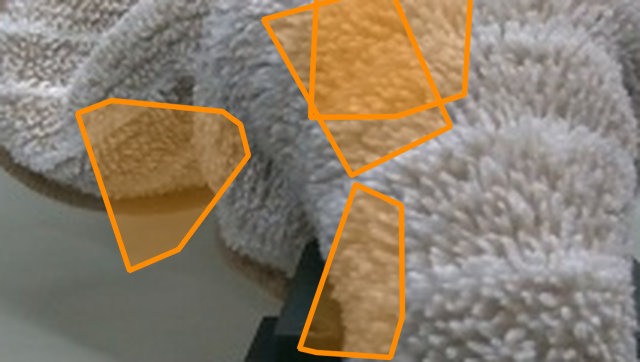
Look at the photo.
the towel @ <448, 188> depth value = 0.073 m.
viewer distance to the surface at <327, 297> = 0.082 m.
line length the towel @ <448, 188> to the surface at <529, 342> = 0.019 m.
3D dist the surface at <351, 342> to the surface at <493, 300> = 0.017 m.
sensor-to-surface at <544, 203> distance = 0.071 m.
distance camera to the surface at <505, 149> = 0.074 m.
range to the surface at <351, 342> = 0.073 m.
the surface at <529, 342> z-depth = 0.064 m.
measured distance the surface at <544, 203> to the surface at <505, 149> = 0.008 m.
